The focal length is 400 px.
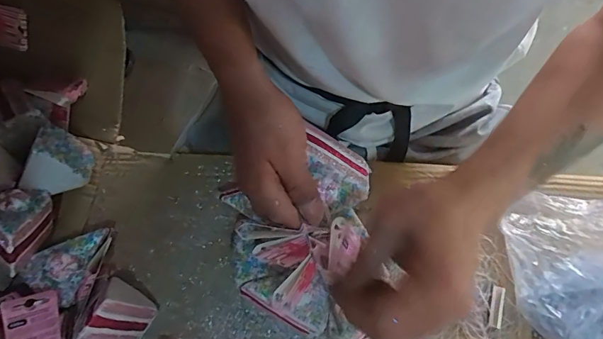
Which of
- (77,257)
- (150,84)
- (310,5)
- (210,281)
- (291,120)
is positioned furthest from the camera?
(150,84)

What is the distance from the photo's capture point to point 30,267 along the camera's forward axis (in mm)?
392

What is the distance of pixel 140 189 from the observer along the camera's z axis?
0.477 meters

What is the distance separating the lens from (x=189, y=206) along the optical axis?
469mm

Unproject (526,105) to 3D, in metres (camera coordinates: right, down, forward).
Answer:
(0.190, -0.054, 0.347)

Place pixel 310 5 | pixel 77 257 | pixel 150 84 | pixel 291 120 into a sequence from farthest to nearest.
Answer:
pixel 150 84 → pixel 77 257 → pixel 291 120 → pixel 310 5

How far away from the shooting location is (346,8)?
284mm

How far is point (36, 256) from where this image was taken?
395 mm

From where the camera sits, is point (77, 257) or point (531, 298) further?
point (531, 298)

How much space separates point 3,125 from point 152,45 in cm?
68.9

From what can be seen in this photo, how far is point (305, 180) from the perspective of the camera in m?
0.335

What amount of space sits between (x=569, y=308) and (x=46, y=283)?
54.8 centimetres

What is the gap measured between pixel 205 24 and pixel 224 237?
23.6cm

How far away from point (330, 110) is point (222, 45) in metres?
0.158

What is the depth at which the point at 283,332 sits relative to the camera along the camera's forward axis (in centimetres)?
43.7

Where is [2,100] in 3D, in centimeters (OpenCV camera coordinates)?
(-34.0, -7.8, 43.2)

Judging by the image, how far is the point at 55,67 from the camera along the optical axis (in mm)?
492

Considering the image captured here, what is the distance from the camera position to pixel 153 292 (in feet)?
1.439

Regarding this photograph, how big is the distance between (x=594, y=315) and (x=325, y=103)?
36.0 centimetres

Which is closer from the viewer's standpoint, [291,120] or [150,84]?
[291,120]

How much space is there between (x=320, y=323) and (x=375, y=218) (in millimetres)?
149

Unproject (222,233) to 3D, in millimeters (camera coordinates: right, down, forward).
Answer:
(-94, 75, 462)
